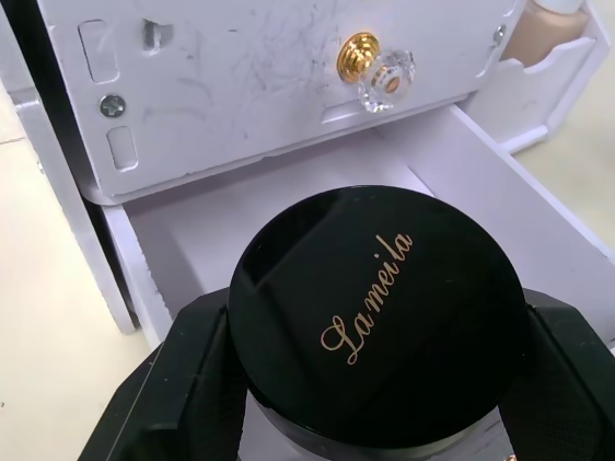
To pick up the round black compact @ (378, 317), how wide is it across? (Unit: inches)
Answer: 2.0in
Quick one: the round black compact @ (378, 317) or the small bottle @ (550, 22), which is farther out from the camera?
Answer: the small bottle
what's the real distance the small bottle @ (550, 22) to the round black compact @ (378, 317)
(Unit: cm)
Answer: 23.6cm
